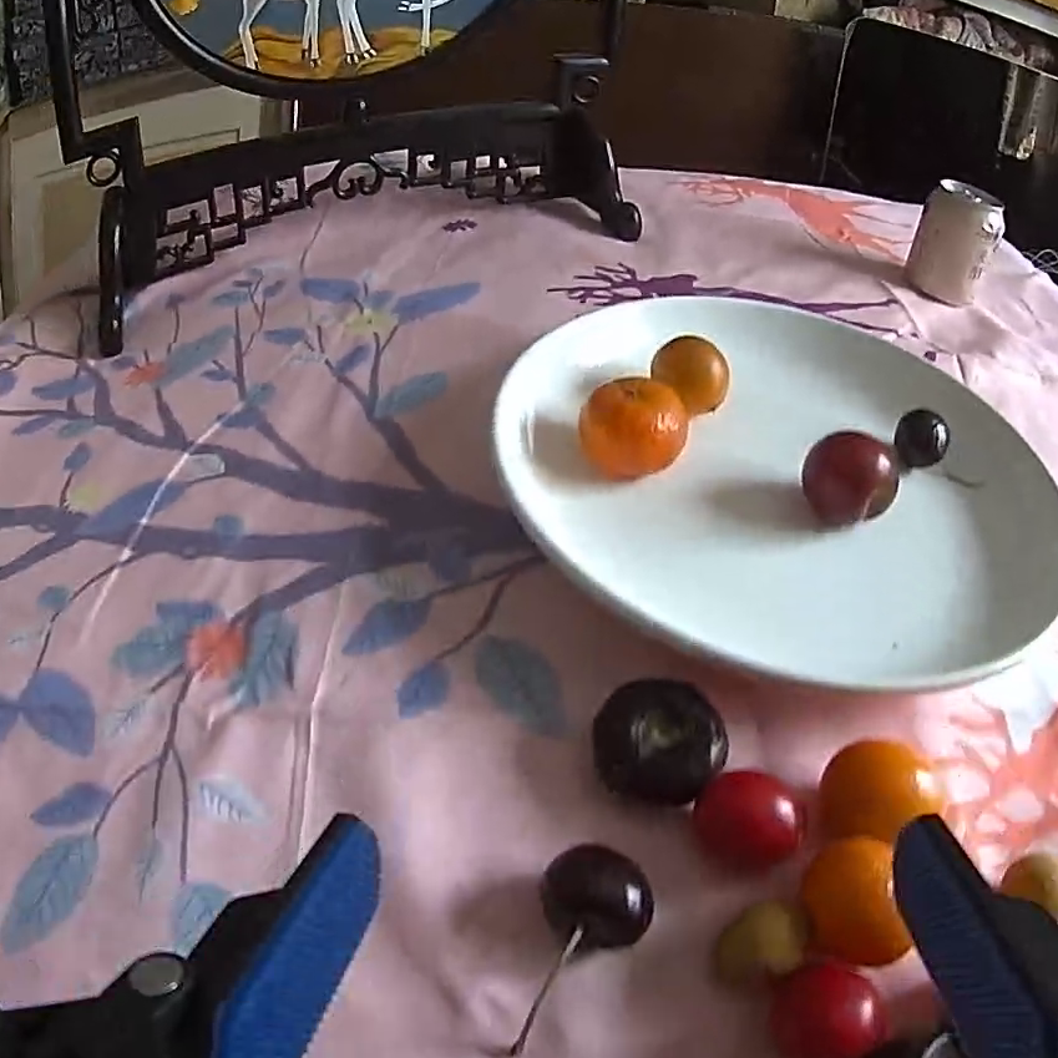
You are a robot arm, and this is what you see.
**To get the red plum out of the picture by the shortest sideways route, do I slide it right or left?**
right

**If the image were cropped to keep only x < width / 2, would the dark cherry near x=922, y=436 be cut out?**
yes

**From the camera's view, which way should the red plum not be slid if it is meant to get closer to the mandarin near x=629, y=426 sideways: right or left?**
right

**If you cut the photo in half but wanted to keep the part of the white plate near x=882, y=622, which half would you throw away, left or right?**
left

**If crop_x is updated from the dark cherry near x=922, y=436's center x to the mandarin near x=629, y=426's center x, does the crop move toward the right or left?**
left

